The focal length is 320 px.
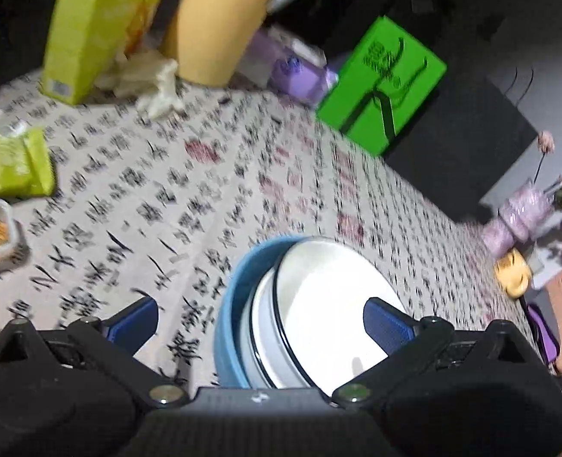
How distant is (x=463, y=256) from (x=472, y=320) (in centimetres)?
21.3

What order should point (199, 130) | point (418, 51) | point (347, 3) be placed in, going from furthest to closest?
point (347, 3), point (418, 51), point (199, 130)

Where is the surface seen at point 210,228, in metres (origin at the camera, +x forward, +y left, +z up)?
(0.290, 0.064, 0.000)

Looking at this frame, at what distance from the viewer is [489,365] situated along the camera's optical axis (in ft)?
0.201

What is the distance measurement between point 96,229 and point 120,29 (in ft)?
0.862

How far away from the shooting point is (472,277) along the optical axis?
0.591 metres

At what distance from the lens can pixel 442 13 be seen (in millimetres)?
2374

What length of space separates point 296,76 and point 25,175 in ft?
1.945

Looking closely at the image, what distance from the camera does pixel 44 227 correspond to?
0.632ft

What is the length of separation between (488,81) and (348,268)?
0.654 m

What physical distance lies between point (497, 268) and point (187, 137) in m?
0.820

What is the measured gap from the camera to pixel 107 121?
308mm

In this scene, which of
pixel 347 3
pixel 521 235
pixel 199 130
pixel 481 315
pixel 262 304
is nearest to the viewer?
pixel 262 304

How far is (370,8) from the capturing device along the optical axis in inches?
119.00

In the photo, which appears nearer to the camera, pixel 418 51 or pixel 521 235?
pixel 418 51

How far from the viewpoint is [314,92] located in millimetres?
671

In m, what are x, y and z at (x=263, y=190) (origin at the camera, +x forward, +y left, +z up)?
(0.376, 0.020, 0.045)

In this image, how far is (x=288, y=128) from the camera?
55.0 cm

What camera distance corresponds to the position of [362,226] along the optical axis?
45.3cm

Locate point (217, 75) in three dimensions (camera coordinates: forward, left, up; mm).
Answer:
(486, 103, 255)

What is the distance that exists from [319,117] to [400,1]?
9.407 ft

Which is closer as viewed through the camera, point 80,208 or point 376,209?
point 80,208

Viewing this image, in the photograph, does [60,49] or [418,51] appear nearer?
[60,49]
